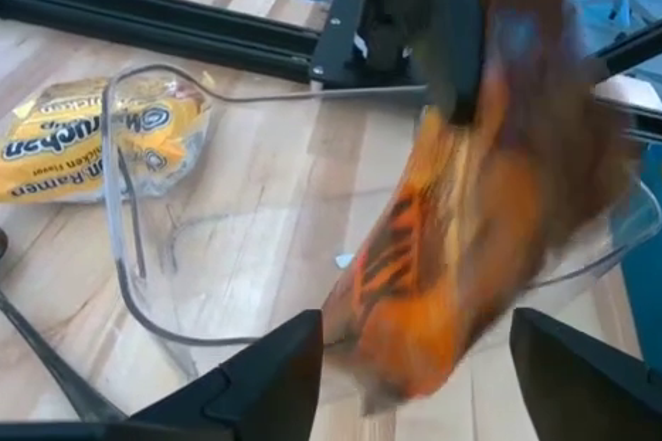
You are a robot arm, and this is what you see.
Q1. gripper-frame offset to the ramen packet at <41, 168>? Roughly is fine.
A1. left by 207mm / up by 11mm / forward by 165mm

